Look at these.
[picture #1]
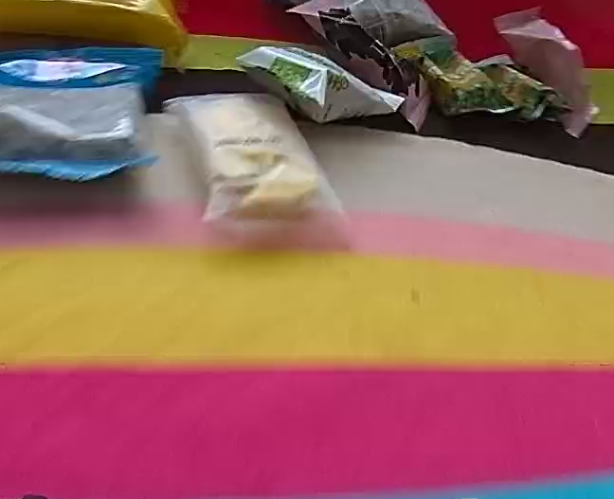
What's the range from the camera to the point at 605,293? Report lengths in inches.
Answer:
9in
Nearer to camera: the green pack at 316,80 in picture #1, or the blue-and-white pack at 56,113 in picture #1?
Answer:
the blue-and-white pack
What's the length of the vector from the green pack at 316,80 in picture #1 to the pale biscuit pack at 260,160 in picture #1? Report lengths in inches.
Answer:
2in
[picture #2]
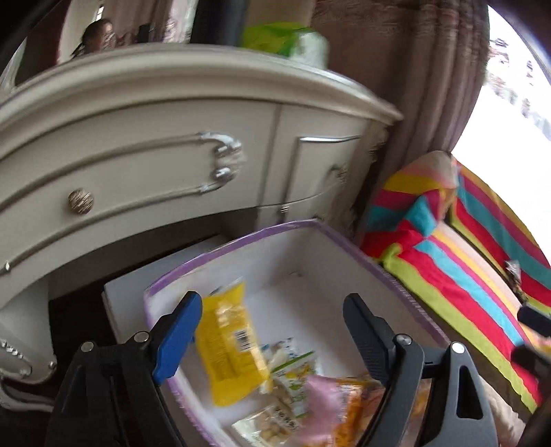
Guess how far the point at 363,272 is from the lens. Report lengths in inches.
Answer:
10in
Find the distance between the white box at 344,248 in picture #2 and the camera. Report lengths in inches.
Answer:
11in
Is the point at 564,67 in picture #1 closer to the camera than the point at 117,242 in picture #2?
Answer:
no
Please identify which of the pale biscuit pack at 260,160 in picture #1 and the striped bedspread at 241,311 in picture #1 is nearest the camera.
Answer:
the striped bedspread
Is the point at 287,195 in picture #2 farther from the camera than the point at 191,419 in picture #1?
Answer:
yes
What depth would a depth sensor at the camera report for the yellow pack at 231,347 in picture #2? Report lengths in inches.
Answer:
7in
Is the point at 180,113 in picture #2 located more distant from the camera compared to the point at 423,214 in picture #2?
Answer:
no
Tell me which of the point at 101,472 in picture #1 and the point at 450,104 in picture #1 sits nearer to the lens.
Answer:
the point at 101,472 in picture #1
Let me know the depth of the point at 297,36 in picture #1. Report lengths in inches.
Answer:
13in
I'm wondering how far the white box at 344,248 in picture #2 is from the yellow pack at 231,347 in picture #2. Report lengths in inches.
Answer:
7in
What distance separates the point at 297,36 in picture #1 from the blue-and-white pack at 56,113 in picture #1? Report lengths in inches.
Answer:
7in
